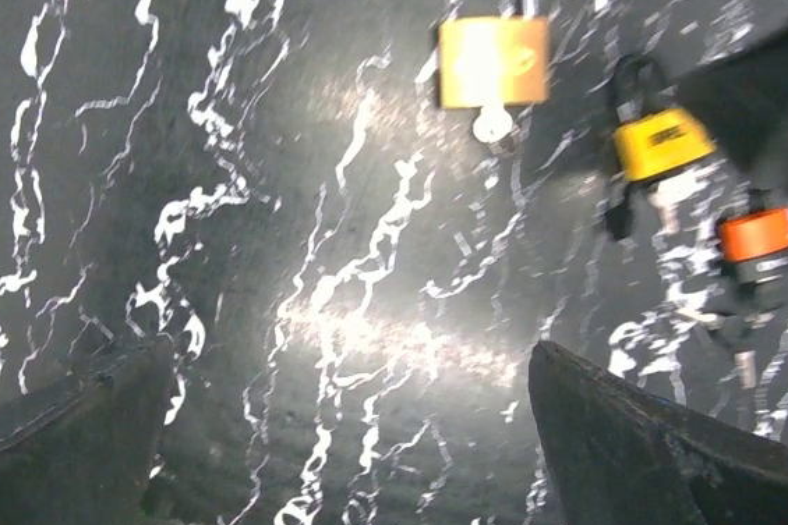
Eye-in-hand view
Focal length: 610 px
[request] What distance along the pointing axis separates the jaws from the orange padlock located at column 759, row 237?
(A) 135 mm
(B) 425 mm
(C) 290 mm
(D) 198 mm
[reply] (D) 198 mm
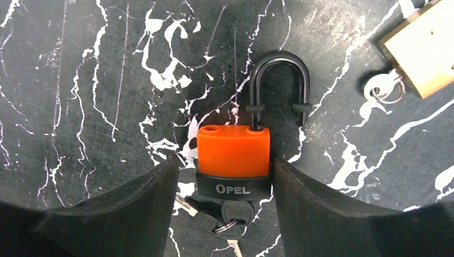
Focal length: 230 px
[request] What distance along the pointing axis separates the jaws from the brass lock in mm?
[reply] 10 mm
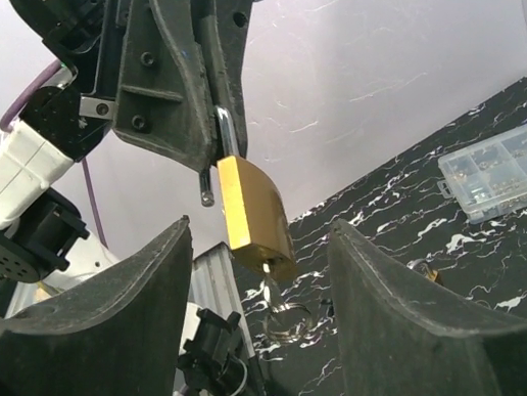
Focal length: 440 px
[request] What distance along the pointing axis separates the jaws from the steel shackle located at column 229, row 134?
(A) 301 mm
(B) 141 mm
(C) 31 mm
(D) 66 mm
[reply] (C) 31 mm
